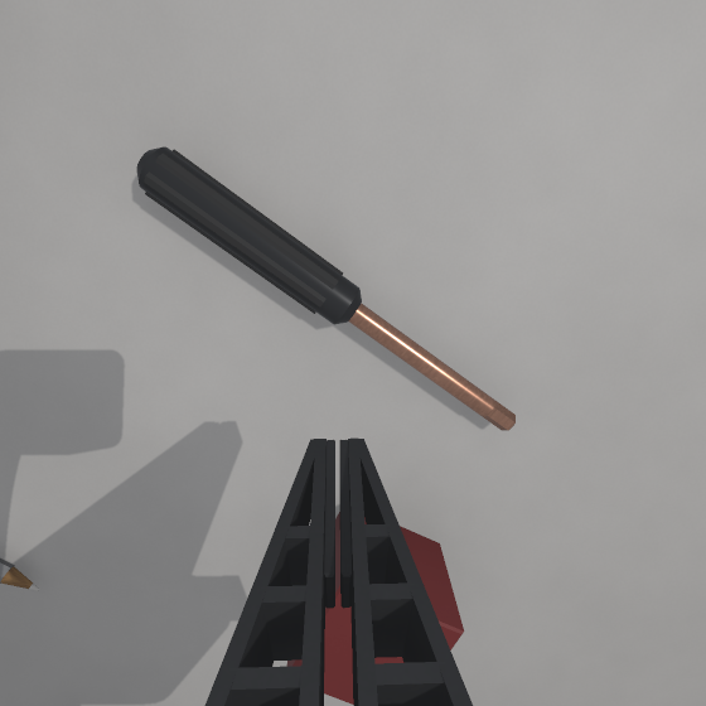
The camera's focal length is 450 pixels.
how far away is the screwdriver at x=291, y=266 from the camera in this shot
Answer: 13 cm.
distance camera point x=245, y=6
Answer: 13 cm.
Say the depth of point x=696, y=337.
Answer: 16 cm.
